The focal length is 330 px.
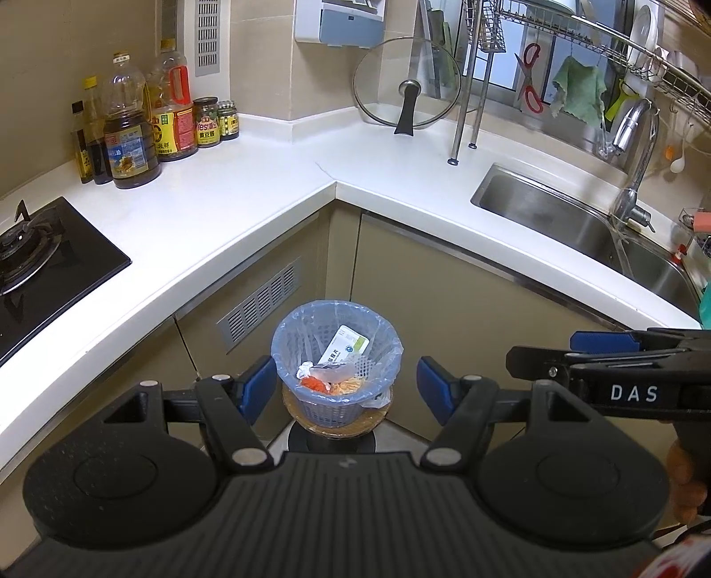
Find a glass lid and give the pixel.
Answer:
[407, 85]

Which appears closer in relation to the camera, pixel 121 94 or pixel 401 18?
pixel 121 94

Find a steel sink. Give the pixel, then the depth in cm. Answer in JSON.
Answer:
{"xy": [556, 214], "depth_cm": 81.1}

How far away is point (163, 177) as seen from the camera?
596 millimetres

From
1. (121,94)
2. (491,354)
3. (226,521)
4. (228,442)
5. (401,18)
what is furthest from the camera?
(401,18)

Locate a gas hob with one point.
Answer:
[40,254]

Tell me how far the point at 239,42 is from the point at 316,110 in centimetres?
29.5

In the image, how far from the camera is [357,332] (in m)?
0.716

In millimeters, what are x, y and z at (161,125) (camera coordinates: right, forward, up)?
(-416, 598, 352)

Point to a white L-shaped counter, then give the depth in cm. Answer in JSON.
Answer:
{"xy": [249, 209], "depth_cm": 50.8}

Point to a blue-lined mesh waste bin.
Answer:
(285, 345)

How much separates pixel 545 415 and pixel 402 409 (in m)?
0.986

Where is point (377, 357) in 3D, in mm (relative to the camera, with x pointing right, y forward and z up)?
(62, 661, -153)

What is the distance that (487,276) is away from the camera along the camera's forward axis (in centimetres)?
56.1

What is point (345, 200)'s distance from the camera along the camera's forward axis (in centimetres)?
62.4

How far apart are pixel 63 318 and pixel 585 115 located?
4.016 feet

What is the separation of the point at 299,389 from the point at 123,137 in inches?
22.73

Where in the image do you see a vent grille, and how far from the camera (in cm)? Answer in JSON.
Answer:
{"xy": [262, 298], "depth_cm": 59.4}

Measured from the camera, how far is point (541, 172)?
0.865m

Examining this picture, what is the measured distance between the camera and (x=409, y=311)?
2.354ft

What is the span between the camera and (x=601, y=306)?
44.2 centimetres

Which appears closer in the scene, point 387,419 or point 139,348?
point 139,348

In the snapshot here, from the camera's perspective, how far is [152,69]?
1.739 ft
